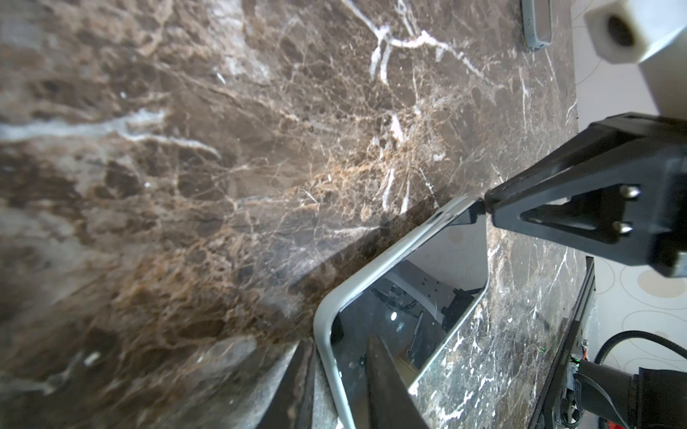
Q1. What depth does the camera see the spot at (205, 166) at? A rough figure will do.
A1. It's 3 inches away.

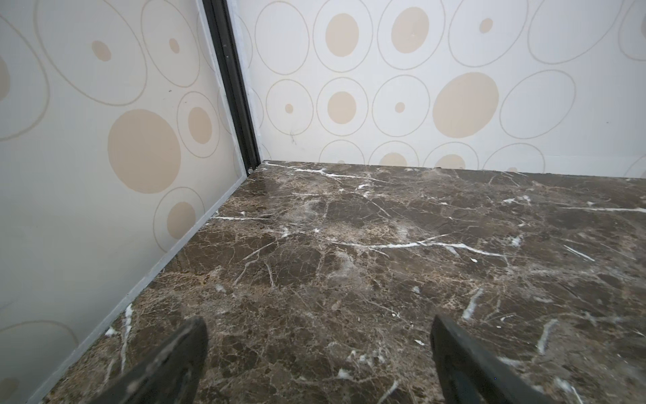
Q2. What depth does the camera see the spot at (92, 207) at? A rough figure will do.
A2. It's 10 inches away.

